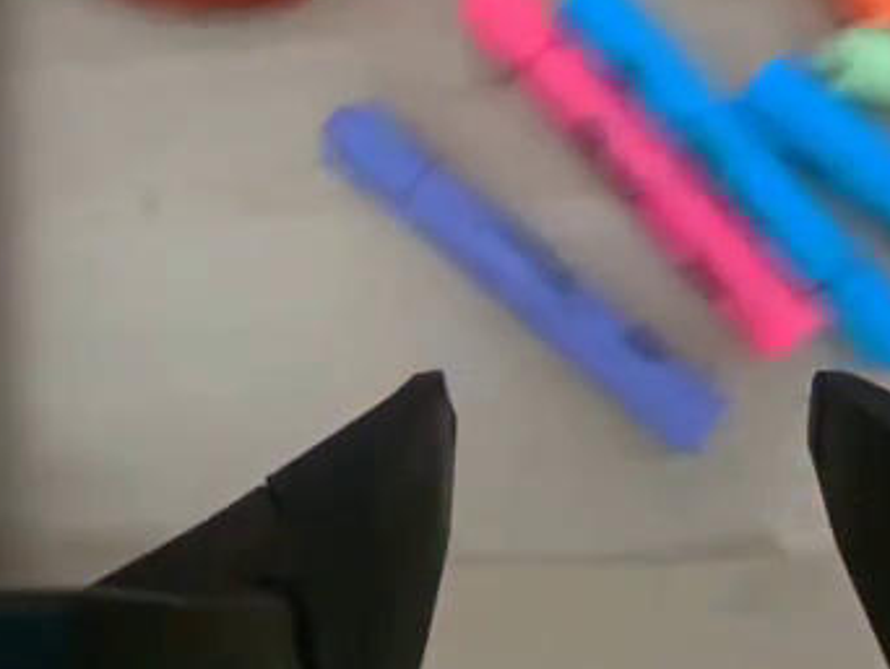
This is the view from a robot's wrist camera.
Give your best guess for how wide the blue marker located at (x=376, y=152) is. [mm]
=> Around 18 mm, I'd say.
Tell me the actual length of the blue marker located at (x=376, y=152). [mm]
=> I make the blue marker located at (x=376, y=152) about 129 mm.
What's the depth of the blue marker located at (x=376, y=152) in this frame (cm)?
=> I'd say 22.0 cm.
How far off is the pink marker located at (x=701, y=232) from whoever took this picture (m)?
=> That's 0.211 m.
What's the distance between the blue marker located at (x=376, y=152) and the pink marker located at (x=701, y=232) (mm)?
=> 86 mm
